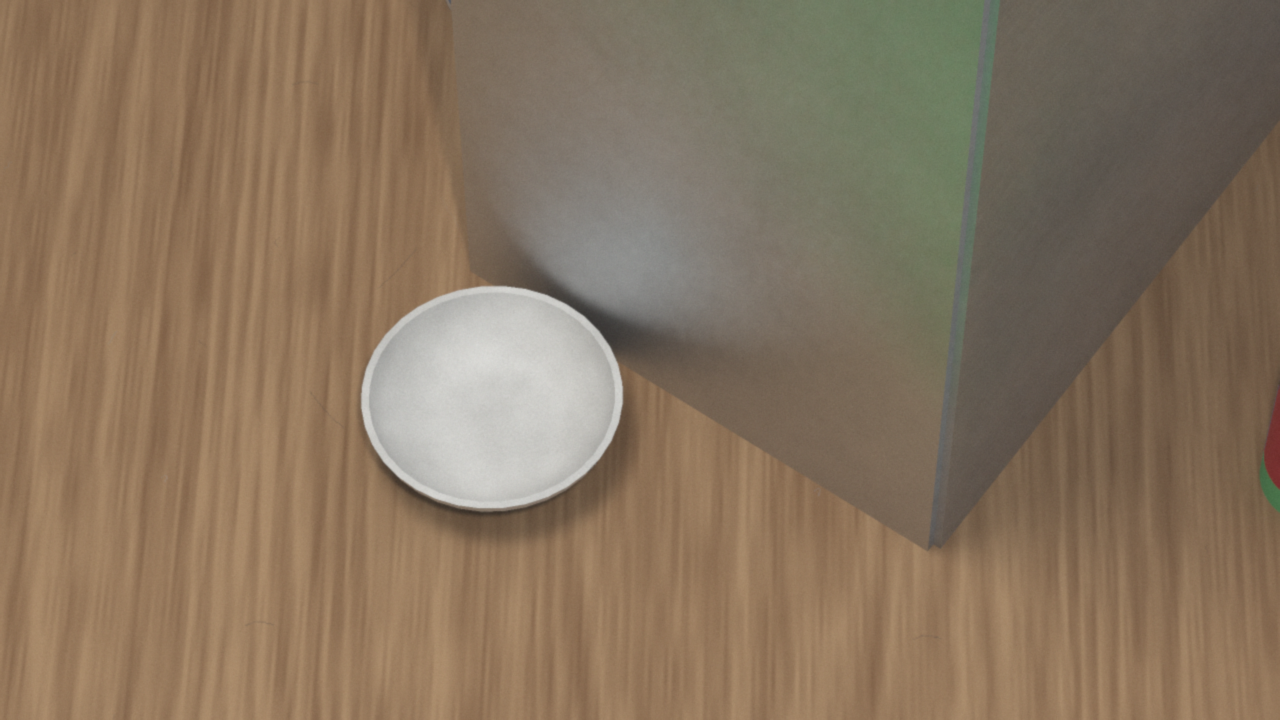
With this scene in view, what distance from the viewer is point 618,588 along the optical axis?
65.71 inches

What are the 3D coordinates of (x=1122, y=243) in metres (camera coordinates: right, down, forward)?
(0.190, -0.046, 1.671)

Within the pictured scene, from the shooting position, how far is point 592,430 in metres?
1.69

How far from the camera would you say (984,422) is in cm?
163.4

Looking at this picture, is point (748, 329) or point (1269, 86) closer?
point (748, 329)

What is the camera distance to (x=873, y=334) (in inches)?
62.12

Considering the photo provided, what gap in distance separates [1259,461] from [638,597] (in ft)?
0.84

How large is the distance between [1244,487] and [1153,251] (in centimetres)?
10.4

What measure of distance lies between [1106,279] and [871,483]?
0.408 feet

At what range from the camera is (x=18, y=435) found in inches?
67.26

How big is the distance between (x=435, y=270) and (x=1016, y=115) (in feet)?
1.20

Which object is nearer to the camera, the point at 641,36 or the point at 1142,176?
the point at 641,36

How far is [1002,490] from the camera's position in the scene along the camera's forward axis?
1692 mm

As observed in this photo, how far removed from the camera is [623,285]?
65.90 inches

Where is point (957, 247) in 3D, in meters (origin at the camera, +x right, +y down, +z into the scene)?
(0.112, -0.040, 1.495)

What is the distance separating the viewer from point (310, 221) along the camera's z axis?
176.3cm

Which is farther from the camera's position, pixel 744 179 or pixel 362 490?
pixel 362 490

